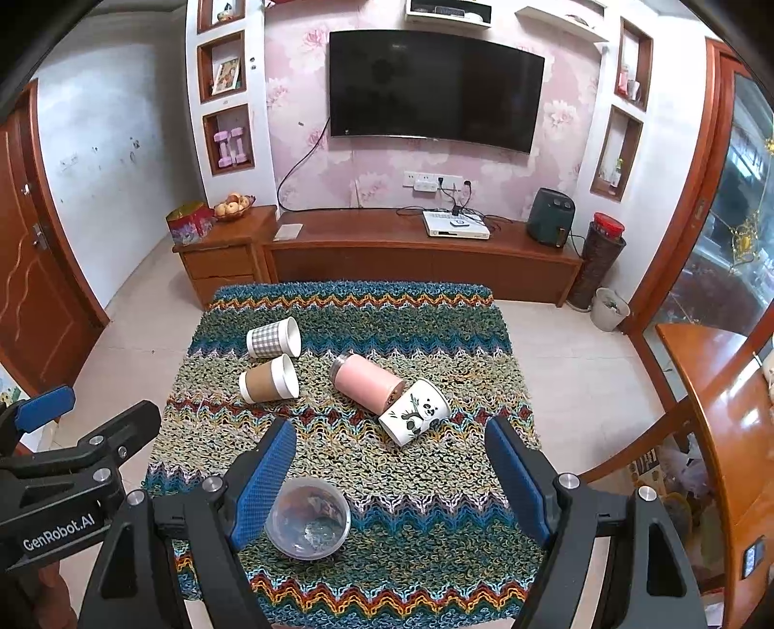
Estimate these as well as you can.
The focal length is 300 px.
Q: To touch the TV at 463,97, would the camera have to travel farther than the panda cup at 420,405 is from it?
A: yes
Q: In a depth image where larger numbers mean farther from the camera, which would have the smaller value, the panda cup at 420,405 or the TV at 463,97?
A: the panda cup
